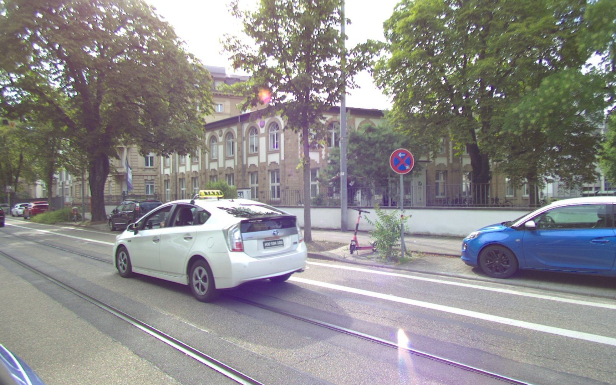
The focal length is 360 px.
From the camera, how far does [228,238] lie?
4759 millimetres

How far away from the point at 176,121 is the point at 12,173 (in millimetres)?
32528

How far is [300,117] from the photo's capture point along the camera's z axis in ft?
35.4

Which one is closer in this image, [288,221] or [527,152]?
[288,221]

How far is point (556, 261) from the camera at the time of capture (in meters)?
6.15

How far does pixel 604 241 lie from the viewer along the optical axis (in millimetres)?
5732

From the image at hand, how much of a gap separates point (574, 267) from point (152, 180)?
157 ft

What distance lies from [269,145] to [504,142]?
618 inches

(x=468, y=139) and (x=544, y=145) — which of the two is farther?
(x=468, y=139)

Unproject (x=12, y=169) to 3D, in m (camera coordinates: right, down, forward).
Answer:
(-37.30, -2.85, 44.46)

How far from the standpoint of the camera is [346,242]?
5142mm

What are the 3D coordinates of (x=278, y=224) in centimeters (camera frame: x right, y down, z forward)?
(-36, 38, 433)

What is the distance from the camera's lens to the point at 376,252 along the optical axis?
8738 mm

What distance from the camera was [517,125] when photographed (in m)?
16.9

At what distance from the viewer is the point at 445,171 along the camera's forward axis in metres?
30.6

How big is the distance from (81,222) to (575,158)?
100 feet

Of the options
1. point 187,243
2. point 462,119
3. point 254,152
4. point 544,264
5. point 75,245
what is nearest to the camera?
point 187,243

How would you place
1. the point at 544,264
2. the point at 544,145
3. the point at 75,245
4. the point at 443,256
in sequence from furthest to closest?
the point at 544,145
the point at 75,245
the point at 443,256
the point at 544,264

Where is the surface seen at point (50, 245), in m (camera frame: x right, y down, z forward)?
(-9.28, 1.85, 12.70)

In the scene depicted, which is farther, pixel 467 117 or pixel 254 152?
pixel 254 152

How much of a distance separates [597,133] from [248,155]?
2167 centimetres

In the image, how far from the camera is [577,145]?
17377mm

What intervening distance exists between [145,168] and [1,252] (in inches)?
1504
